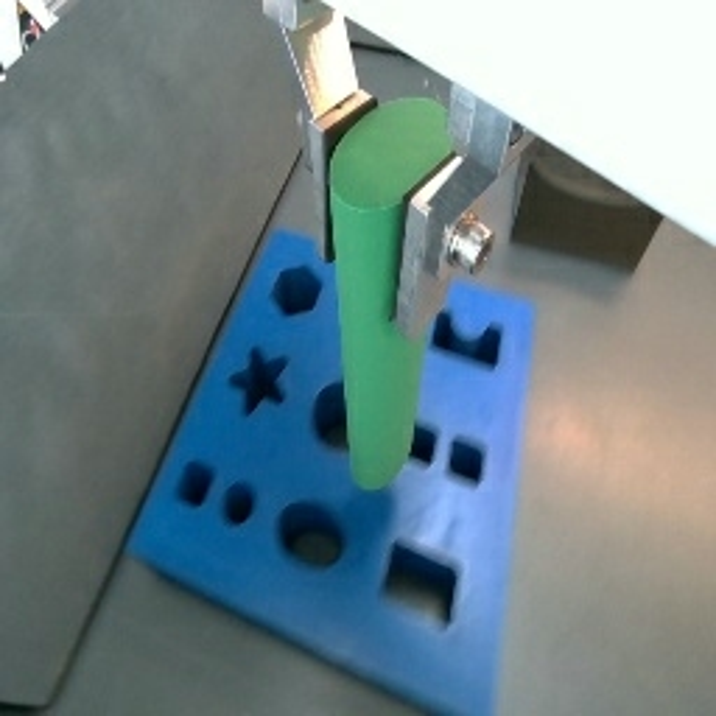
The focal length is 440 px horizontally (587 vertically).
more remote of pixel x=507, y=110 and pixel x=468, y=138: pixel x=468, y=138
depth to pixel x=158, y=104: 39.3 centimeters
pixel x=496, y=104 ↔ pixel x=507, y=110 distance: 0.2 centimeters
